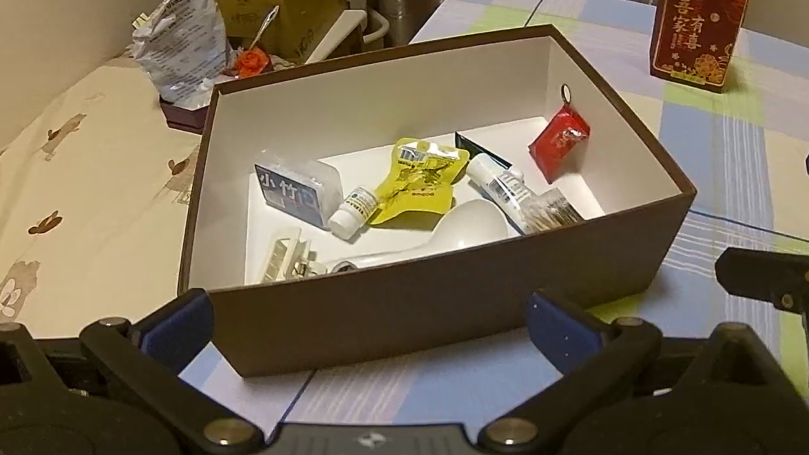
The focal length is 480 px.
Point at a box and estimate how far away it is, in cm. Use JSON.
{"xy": [490, 86], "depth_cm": 48.8}
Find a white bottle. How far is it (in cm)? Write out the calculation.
Location: (360, 203)
Edge pixels: (335, 235), (371, 190)
Size in pixels = √((371 - 335)² + (235 - 190)²) = 58 px
Actual size ≈ 5.2 cm
Depth = focal length · actual size / size in pixels = 480 · 5.2 / 58 = 43.0 cm
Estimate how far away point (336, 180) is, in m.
0.434
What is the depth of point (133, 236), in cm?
87.8
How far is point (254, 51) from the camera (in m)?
1.155
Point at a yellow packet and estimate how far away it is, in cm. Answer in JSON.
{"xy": [425, 169], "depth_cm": 47.6}
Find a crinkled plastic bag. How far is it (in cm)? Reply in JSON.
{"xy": [181, 46], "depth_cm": 110.8}
